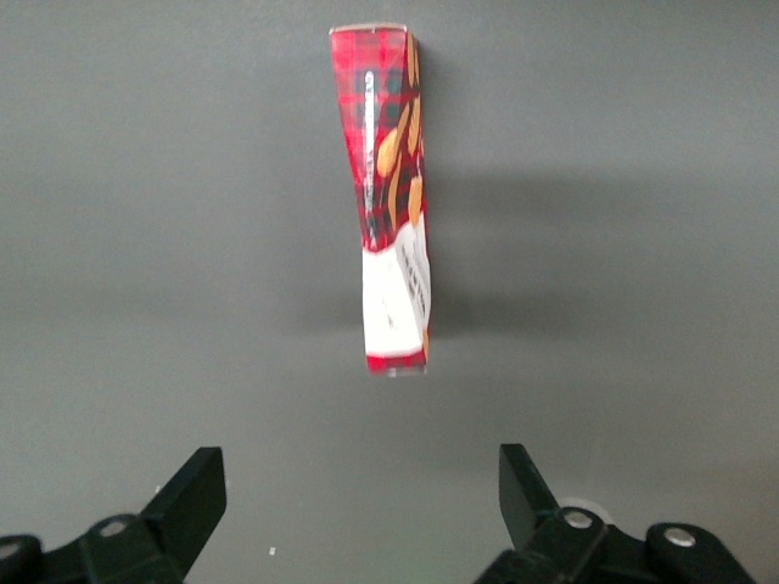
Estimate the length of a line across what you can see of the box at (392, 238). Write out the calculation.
Actual size ≈ 20.7 cm
Edge pixels: (372, 24), (405, 371)
Size in pixels = √((405 − 372)² + (371 − 24)²) = 349 px
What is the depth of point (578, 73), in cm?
33.4
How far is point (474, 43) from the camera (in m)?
0.33
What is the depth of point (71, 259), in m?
0.41
